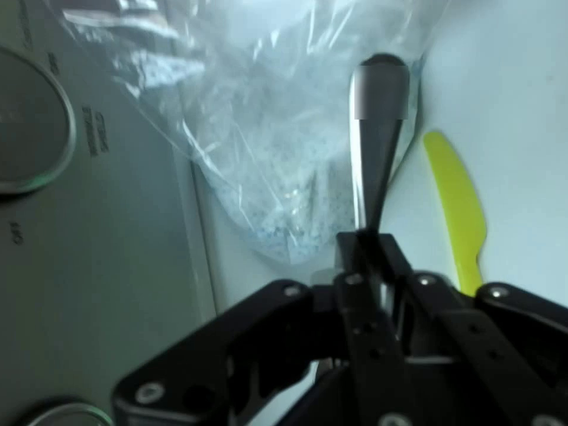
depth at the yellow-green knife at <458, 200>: 0.269 metres
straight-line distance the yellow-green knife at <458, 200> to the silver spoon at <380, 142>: 0.123 metres
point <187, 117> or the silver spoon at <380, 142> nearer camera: the silver spoon at <380, 142>
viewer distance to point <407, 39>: 0.266 metres
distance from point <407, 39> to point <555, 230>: 0.146 metres
